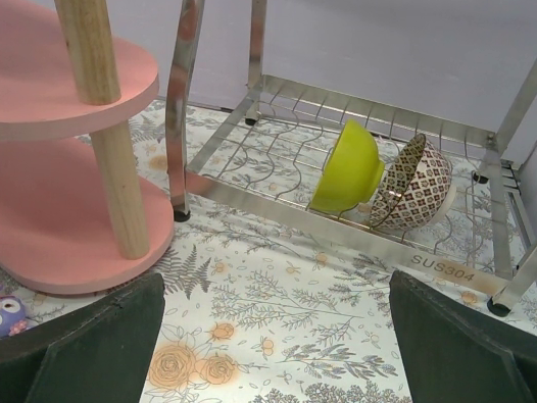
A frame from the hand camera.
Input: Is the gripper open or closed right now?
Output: The gripper is open, with its two fingers spread wide apart.
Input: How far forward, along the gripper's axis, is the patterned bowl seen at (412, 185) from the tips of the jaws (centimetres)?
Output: 21.0
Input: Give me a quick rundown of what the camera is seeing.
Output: A metal dish rack holding two bowls stands on a floral-patterned surface, with a pink tiered shelf on wooden posts to the left. Two dark gripper fingers show at the bottom corners, and a plain pale wall is behind everything.
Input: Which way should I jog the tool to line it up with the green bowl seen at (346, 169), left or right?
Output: right
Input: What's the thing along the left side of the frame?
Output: It's a pink tiered shelf with round wooden posts.
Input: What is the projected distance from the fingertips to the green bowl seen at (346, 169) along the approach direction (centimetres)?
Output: 23.4
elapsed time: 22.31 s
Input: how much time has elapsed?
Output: 22.31 s have elapsed.
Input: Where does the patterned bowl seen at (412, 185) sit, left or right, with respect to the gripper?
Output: right
